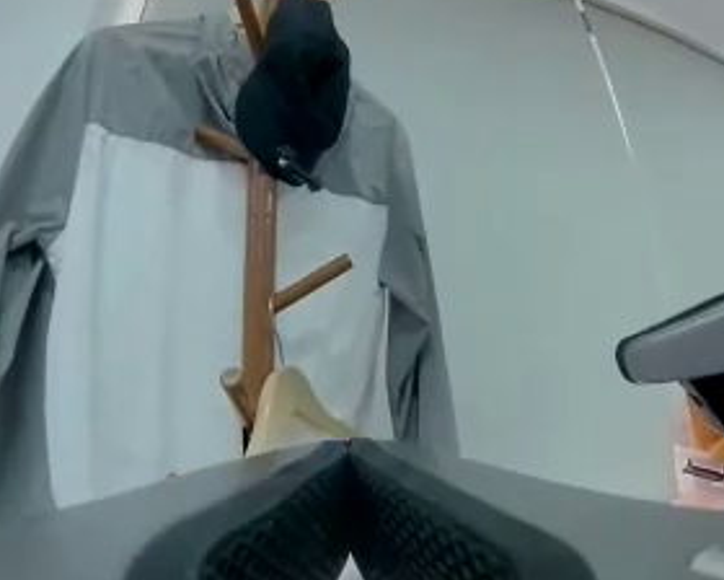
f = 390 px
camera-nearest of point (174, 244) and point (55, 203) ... point (55, 203)
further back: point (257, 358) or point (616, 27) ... point (616, 27)
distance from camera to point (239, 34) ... 40.8 centimeters
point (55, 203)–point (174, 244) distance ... 12.5 centimeters
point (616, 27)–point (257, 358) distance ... 210.9 centimeters
